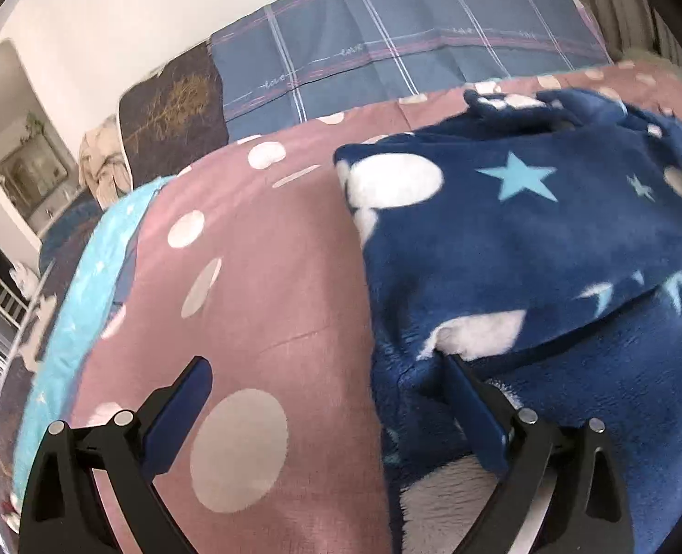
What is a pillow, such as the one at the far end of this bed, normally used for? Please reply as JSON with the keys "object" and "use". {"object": "pillow", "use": "supporting the head during sleep or rest"}
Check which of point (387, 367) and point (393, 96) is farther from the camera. Point (393, 96)
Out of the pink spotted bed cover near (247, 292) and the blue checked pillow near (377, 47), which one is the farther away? The blue checked pillow
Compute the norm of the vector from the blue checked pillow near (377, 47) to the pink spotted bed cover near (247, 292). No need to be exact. About 0.80 metres
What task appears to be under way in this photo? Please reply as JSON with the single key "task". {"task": "handling or folding a soft fabric item on a bed"}
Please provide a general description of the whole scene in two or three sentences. The photo shows a bed with a pink cover bearing pale spots, and a blue striped pillow lies at the far end. A soft navy textile with light blue stars and white patches rests on the bed towards the right. Two dark gripper fingers reach in from the bottom of the view, with the right one against the navy textile.
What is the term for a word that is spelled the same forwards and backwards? Such a word is called a palindrome.
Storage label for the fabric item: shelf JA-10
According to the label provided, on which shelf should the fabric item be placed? The fabric item should be placed on shelf JA-10.
